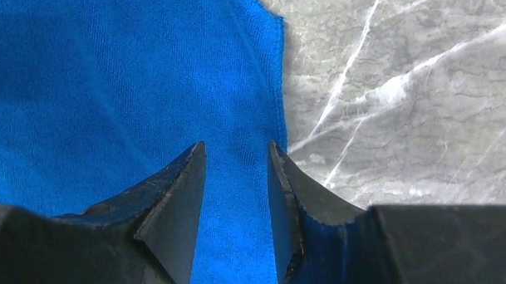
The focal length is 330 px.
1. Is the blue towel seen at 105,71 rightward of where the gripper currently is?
No.
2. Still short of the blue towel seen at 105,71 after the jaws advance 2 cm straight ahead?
Yes.
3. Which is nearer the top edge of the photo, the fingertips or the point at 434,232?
The fingertips.
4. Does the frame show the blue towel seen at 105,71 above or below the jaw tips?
Above.
